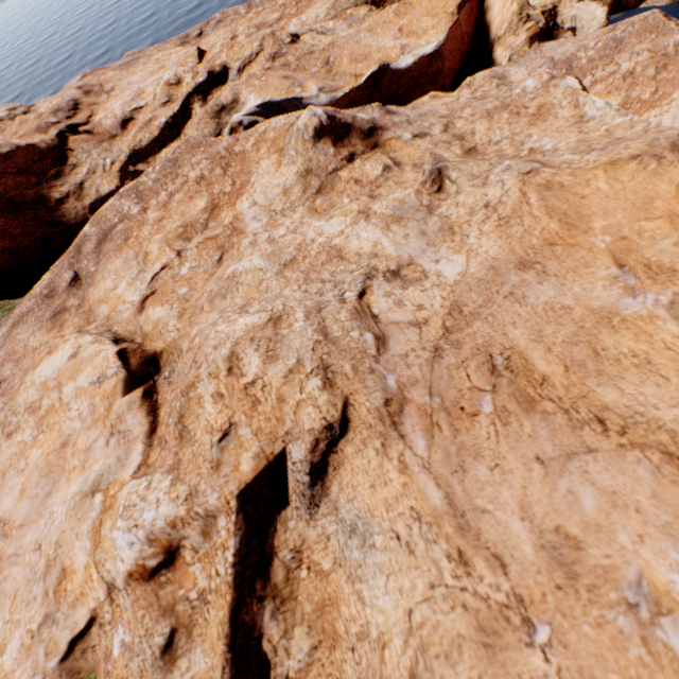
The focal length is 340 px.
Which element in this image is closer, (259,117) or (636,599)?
(636,599)

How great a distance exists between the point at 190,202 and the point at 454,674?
26.7 metres

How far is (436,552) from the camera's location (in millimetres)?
9211

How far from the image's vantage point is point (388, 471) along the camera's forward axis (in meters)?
10.7

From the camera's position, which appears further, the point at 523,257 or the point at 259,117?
the point at 259,117

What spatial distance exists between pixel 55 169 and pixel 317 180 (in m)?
29.4

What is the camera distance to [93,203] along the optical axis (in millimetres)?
31906

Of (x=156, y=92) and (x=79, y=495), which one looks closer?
(x=79, y=495)

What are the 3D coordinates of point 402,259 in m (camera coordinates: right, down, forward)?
(2.89, -3.67, 15.54)

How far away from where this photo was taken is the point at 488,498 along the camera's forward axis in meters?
9.85

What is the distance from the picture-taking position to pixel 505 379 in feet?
41.0

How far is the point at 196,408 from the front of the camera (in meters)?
13.2

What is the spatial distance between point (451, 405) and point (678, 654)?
7373 millimetres

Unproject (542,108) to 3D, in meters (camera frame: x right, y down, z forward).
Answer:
(12.00, -13.63, 20.05)

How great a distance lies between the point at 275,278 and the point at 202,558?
11962mm

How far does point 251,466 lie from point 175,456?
3.74 metres

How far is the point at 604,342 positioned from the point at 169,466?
16.6 meters

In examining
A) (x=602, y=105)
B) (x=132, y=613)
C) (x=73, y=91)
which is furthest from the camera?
(x=73, y=91)

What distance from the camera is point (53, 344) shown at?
1897cm

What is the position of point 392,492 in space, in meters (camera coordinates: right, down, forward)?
(1.61, 4.71, 10.42)

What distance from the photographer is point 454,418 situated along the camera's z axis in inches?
468

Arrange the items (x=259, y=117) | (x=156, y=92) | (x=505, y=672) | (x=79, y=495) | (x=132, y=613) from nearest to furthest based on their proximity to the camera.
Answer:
(x=505, y=672) < (x=132, y=613) < (x=79, y=495) < (x=259, y=117) < (x=156, y=92)

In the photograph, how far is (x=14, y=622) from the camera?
12.0 metres
